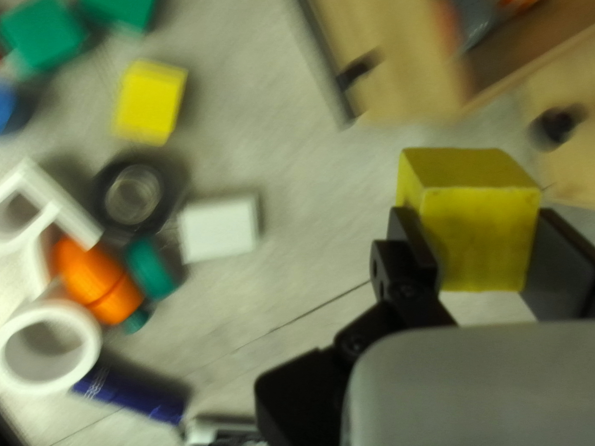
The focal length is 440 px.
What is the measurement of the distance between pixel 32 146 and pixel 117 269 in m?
0.103

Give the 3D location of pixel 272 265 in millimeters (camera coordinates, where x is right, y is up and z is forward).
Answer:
(-21, -36, 372)

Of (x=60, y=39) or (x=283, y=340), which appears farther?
(x=283, y=340)

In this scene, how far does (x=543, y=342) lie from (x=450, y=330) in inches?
0.62

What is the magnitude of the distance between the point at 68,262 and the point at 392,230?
24.1 cm

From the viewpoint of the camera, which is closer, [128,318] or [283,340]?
[128,318]

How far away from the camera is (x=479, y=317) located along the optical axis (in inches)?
17.67

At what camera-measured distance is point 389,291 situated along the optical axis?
0.116 meters

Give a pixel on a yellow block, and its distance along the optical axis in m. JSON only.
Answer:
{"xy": [480, 235], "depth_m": 0.148}

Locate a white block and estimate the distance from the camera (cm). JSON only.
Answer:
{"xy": [219, 230], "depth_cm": 32.7}

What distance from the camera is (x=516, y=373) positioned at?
73mm

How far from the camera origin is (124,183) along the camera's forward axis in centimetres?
29.7

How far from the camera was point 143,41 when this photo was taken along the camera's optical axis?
30.7 centimetres

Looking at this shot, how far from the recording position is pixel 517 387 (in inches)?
2.79

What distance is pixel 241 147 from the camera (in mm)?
343

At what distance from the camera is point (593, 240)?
1.540 ft

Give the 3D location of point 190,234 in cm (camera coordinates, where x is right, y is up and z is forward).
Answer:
(-7.9, -0.9, 32.2)

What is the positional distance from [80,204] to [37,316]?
0.269ft

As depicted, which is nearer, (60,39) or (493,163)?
(493,163)

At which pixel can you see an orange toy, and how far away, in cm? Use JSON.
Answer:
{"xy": [96, 281], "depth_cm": 30.1}
